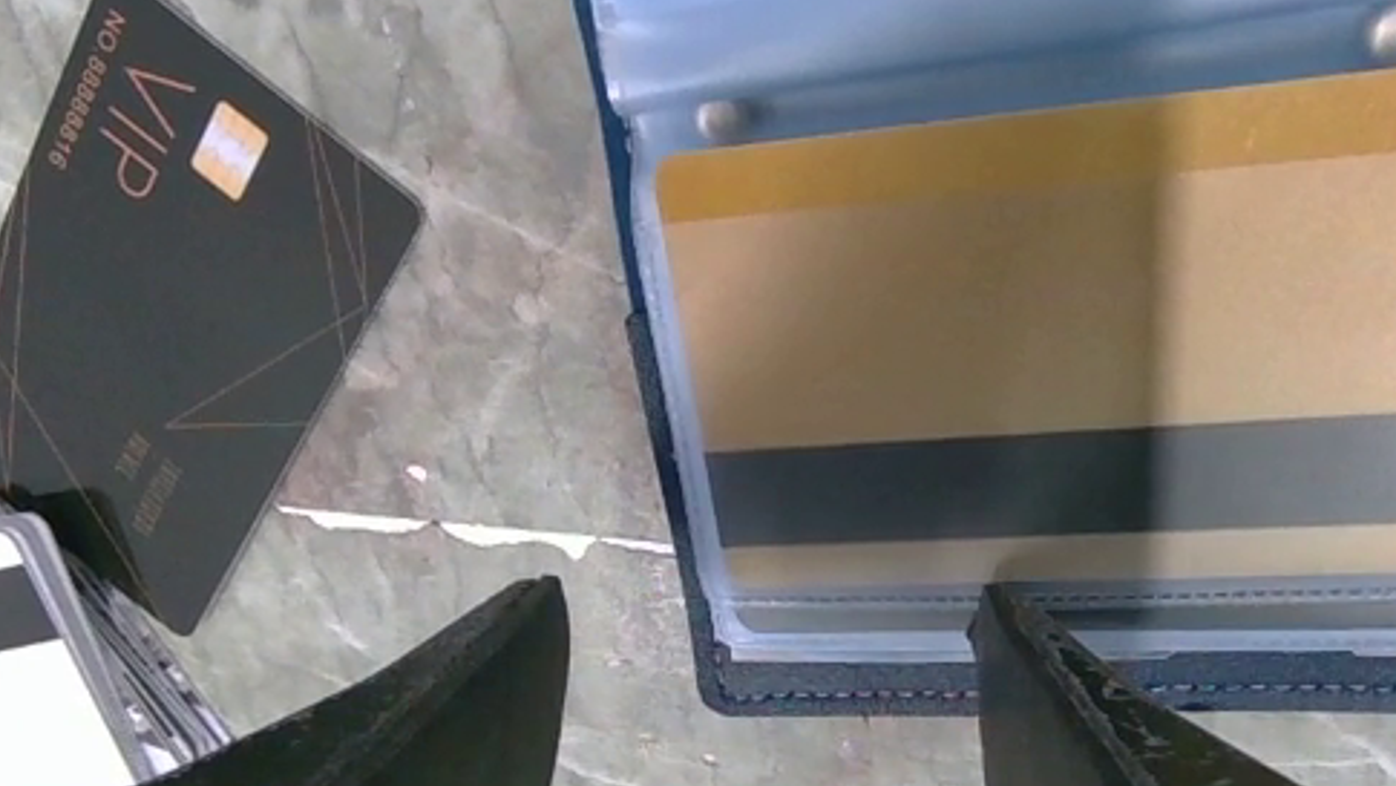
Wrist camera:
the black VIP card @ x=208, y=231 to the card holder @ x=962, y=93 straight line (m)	0.11
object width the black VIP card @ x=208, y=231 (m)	0.05
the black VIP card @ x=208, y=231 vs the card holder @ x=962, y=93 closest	card holder
